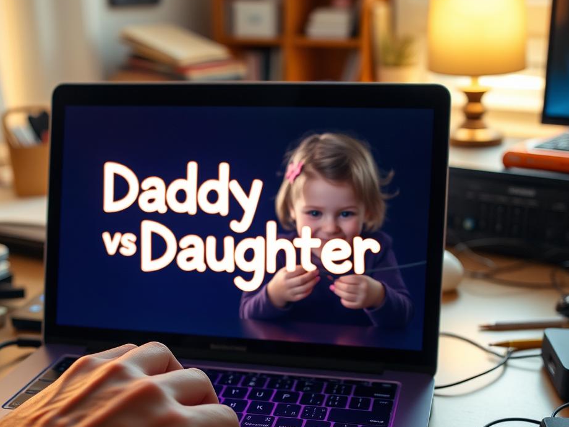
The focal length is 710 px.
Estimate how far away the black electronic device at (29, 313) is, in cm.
92.3
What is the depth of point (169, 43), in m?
2.01
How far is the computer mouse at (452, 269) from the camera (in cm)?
100.4
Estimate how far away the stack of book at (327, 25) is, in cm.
217.6
